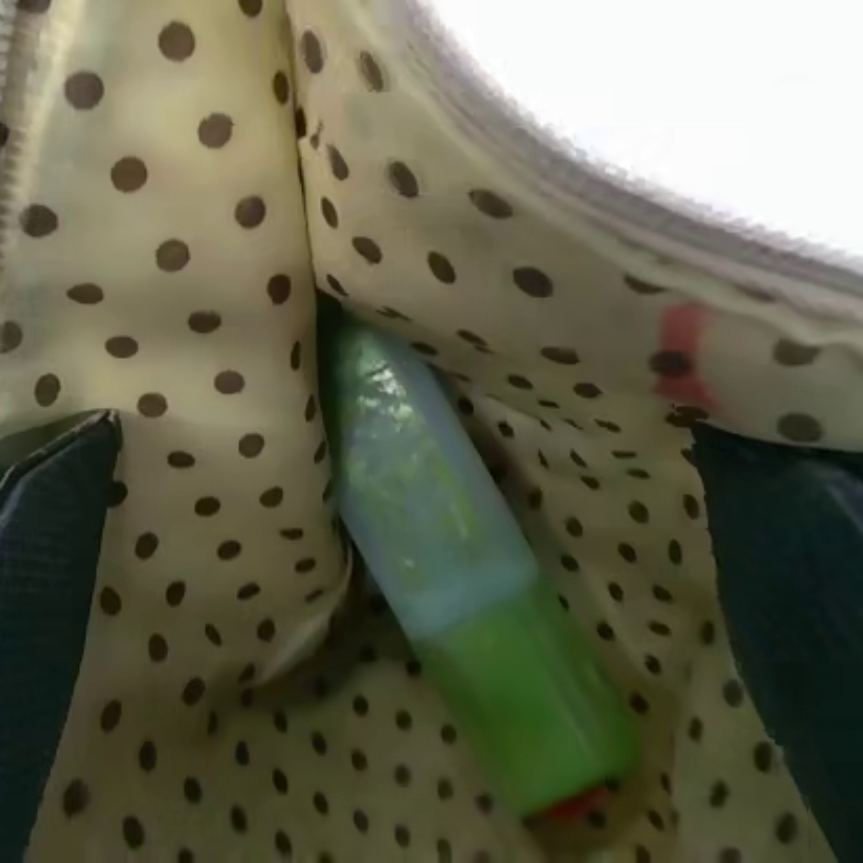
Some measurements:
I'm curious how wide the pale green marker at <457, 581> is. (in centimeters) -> I'd estimate 2.1 cm.
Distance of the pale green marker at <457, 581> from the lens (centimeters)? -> 10.9 cm or so.
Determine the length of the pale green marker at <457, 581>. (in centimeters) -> I'd say 6.9 cm.
